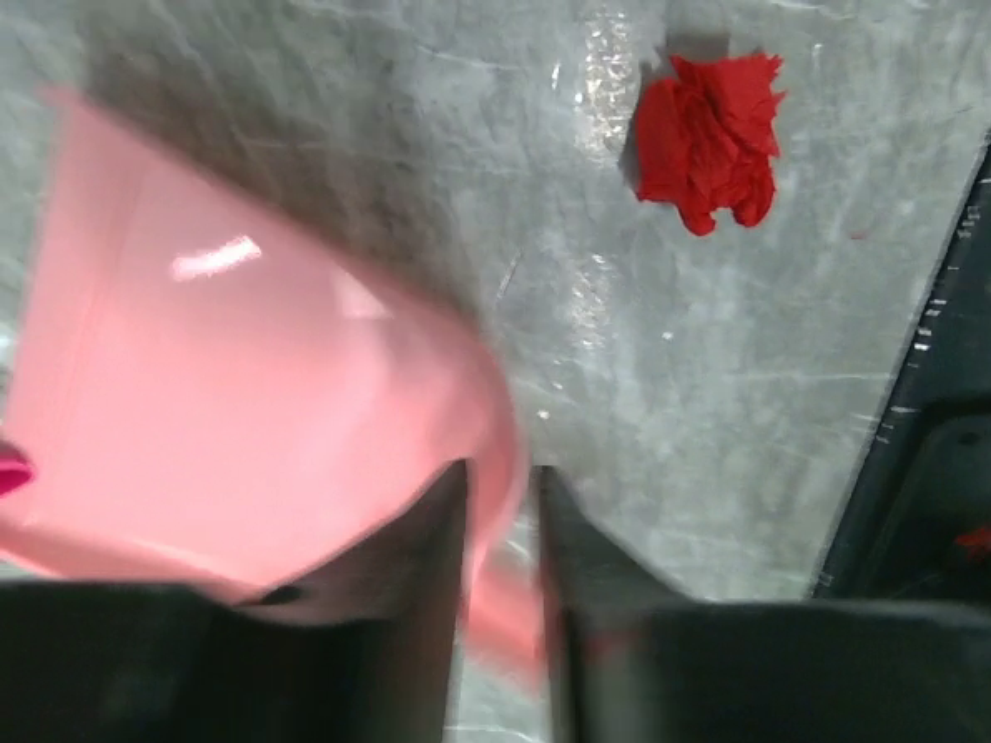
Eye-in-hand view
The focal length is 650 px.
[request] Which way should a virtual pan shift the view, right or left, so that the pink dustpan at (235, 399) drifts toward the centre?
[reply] left
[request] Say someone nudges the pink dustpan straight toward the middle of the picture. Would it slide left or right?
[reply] right
